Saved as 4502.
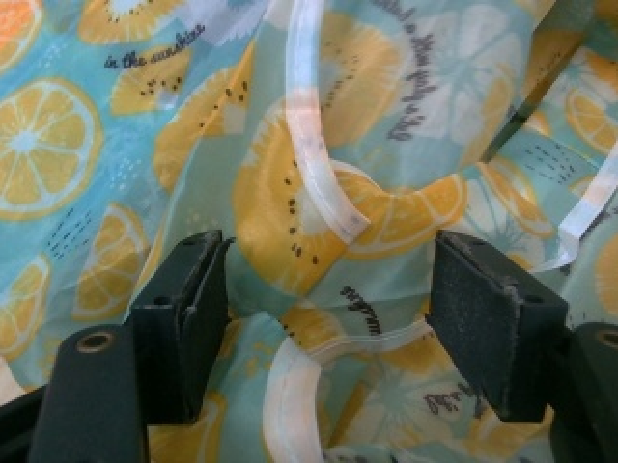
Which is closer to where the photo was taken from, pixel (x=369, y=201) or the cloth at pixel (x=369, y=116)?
Pixel (x=369, y=201)
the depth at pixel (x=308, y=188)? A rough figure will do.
Roughly 85 mm
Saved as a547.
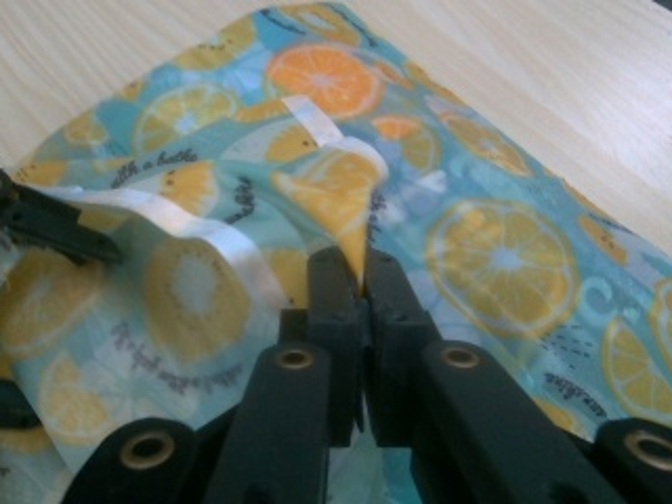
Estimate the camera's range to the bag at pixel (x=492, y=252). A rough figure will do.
Roughly 162 mm
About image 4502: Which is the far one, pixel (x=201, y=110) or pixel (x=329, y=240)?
Pixel (x=201, y=110)
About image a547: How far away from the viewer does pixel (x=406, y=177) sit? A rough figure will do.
Roughly 173 mm
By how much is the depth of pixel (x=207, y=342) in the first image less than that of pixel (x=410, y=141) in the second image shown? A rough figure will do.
103 mm
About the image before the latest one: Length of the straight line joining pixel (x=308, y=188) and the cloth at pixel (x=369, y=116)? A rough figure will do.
Roughly 46 mm
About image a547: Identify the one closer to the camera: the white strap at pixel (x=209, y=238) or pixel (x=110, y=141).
The white strap at pixel (x=209, y=238)
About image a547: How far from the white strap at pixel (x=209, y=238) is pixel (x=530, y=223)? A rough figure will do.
Roughly 113 mm
